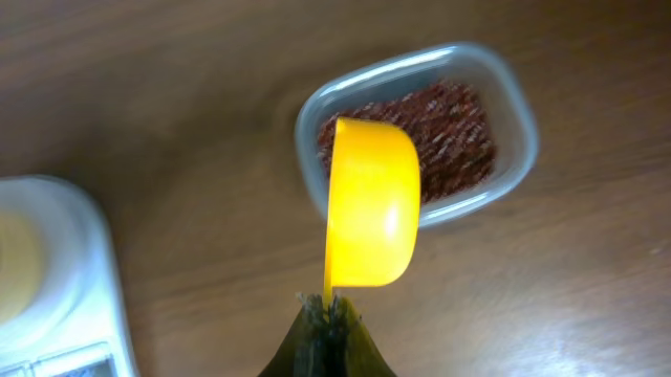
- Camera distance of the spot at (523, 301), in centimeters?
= 28
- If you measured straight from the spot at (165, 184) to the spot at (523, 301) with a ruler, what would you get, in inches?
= 13
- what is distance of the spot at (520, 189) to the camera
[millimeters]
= 299
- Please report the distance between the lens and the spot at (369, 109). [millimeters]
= 283
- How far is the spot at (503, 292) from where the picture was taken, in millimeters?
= 285
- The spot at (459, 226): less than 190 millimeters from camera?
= nope
